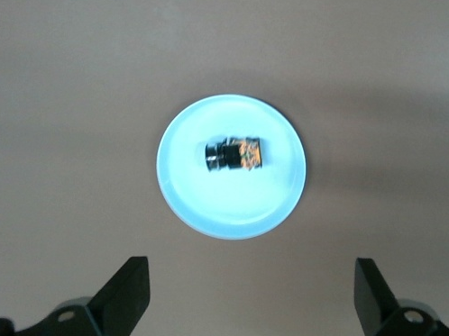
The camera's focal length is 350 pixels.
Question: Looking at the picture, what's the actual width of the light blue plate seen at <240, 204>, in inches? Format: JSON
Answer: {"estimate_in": 7.3}

